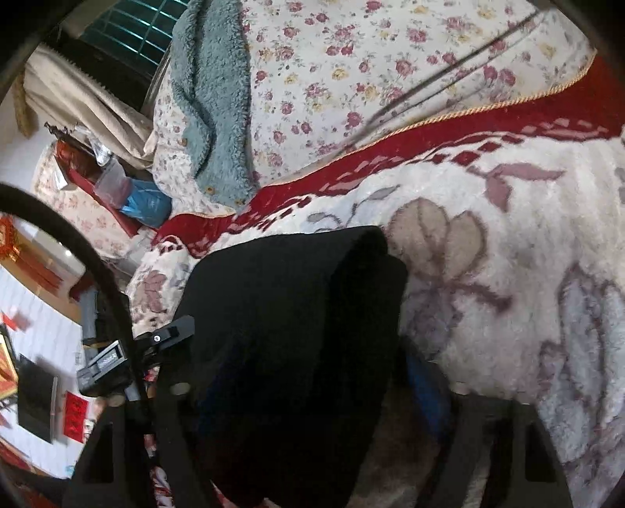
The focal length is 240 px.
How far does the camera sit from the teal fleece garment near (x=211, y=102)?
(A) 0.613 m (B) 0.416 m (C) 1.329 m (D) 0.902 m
B
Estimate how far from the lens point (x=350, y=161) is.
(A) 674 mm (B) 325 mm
B
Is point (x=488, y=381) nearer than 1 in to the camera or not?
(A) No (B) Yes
A
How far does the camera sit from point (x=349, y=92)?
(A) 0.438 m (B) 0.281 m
B
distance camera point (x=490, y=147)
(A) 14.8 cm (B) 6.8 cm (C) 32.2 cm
A
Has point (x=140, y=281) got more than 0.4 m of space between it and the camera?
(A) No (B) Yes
B
